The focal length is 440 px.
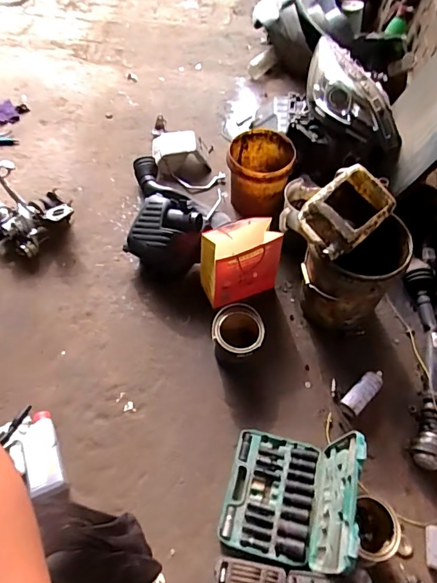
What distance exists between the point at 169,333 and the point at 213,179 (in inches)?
30.92

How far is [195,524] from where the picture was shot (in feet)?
4.050

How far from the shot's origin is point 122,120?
2.209 metres

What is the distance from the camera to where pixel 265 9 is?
7.926ft

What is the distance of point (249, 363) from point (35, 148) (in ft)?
4.680

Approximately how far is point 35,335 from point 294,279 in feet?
3.215

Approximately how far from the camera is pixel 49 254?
1.710 m

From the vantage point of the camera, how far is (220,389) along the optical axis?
1461 millimetres

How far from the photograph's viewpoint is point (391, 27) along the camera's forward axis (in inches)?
92.59

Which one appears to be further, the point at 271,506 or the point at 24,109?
the point at 24,109

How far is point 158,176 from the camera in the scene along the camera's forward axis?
1.902 m

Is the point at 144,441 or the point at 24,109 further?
the point at 24,109

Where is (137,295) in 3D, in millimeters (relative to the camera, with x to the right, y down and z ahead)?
(-301, 16, 1629)

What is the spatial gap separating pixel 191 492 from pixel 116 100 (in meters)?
1.904

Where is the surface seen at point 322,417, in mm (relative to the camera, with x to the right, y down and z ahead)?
(333, 403, 1399)

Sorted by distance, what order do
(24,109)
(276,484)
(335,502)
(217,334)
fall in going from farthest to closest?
(24,109) > (217,334) > (276,484) > (335,502)

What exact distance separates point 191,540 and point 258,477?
0.831 feet

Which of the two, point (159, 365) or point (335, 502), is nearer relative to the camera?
point (335, 502)

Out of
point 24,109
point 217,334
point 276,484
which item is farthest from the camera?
point 24,109

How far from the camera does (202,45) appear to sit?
260.4 cm

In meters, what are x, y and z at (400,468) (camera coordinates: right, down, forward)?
(0.560, 0.544, 1.346)

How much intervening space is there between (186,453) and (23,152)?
1574mm

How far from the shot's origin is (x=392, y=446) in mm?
1384
